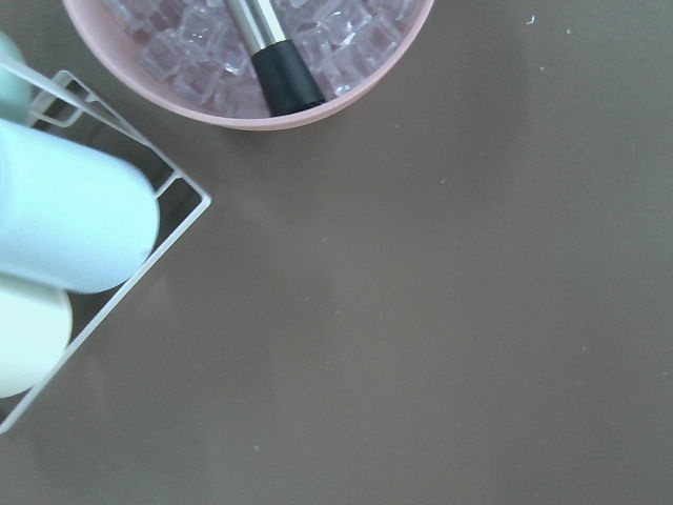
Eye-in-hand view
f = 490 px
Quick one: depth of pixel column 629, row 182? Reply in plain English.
The z-distance from the camera to pixel column 629, row 182 is 32.7 cm.
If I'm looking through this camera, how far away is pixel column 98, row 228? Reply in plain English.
Pixel column 98, row 228 is at a depth of 21.0 cm.
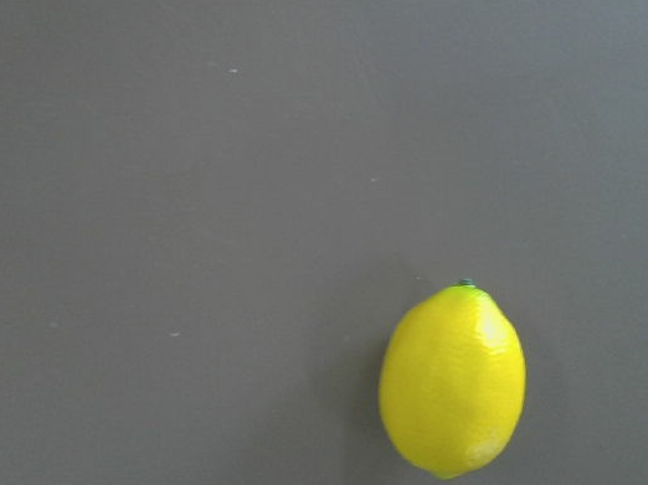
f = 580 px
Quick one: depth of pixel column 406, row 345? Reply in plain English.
The z-distance from the camera to pixel column 406, row 345 is 26.9 cm.
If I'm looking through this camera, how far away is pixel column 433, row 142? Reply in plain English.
Pixel column 433, row 142 is at a depth of 30.3 cm.
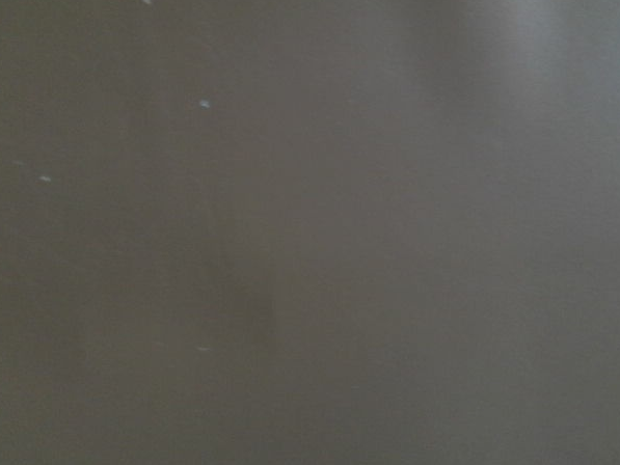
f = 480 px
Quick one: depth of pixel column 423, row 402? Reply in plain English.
The z-distance from the camera to pixel column 423, row 402 is 22.3 cm.
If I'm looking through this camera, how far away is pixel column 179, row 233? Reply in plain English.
Pixel column 179, row 233 is at a depth of 21.2 cm.
